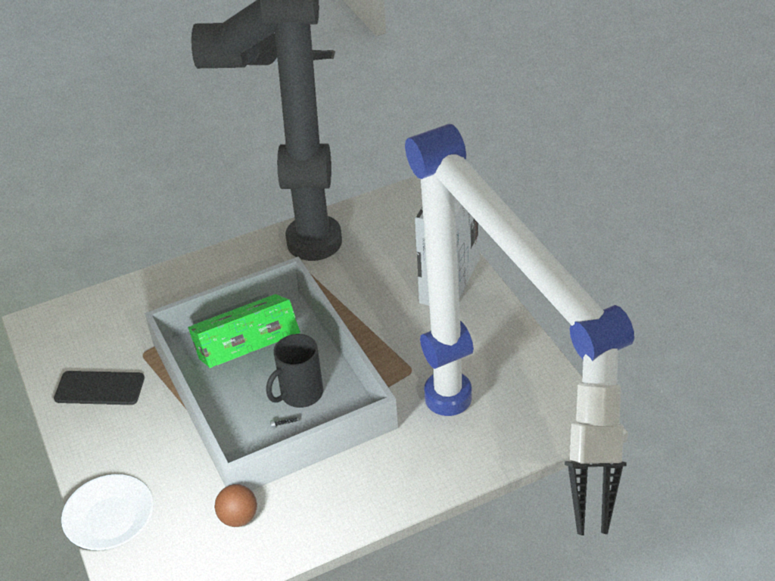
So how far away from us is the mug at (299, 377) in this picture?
Roughly 1.97 m.

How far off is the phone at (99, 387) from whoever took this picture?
Close to 2.08 m.

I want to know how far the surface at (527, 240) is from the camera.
Somewhere near 1.64 m.

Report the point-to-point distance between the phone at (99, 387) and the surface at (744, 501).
That's roughly 1.45 m.

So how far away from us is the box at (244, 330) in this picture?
That's 2.05 m.

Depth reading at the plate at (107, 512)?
1.89 m from the camera.

